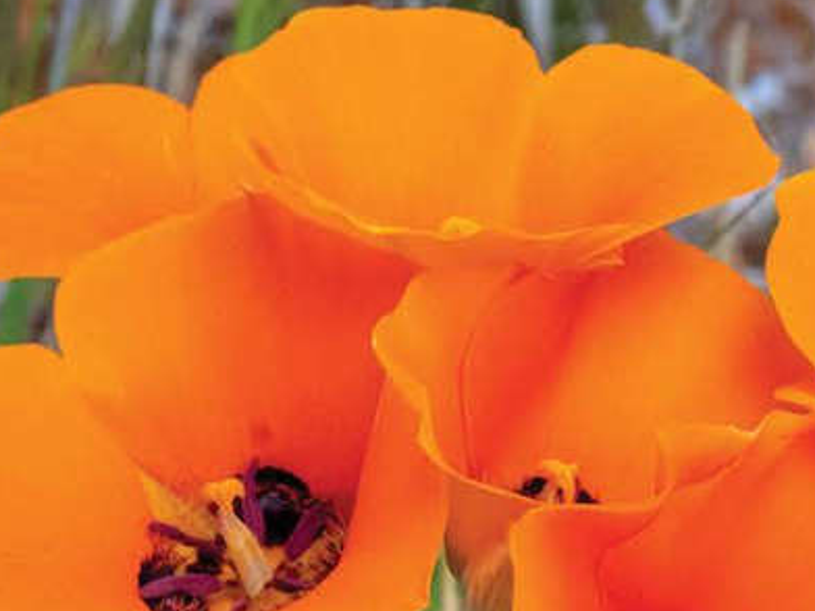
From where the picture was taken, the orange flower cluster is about 32.3 cm away.
